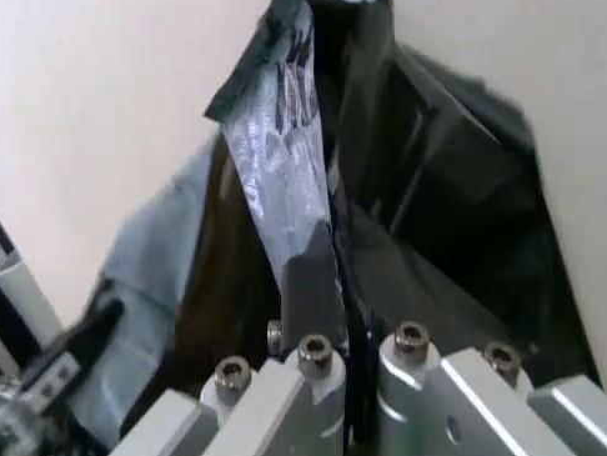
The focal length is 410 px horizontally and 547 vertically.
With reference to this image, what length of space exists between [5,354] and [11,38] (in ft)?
2.50

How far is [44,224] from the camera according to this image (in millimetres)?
605

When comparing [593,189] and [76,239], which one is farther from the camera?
[76,239]

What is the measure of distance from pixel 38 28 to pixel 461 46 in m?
0.47

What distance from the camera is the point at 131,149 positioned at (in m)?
0.50

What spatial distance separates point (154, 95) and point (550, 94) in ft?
1.31

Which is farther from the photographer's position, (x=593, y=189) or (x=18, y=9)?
(x=18, y=9)

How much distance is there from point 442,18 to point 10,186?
61.9 cm

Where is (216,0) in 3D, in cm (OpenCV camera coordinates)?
(-8.7, -17.0, 40.1)

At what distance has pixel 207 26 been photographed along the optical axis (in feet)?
1.36

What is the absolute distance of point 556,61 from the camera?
34.2 centimetres

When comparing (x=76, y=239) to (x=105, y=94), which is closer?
(x=105, y=94)

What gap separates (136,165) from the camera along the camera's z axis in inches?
20.06

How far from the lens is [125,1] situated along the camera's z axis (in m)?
0.43

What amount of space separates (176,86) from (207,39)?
60 mm

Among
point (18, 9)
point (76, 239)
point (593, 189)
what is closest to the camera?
point (593, 189)

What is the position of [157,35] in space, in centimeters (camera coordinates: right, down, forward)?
(-15.8, -15.6, 43.2)

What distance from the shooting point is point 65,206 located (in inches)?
22.70

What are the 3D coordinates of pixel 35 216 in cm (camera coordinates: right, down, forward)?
(-41.3, -1.3, 60.4)

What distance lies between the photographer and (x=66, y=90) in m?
0.49

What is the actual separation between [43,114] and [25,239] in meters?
0.20

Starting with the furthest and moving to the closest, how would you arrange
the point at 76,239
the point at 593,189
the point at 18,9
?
1. the point at 76,239
2. the point at 18,9
3. the point at 593,189

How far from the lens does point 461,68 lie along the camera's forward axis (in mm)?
364
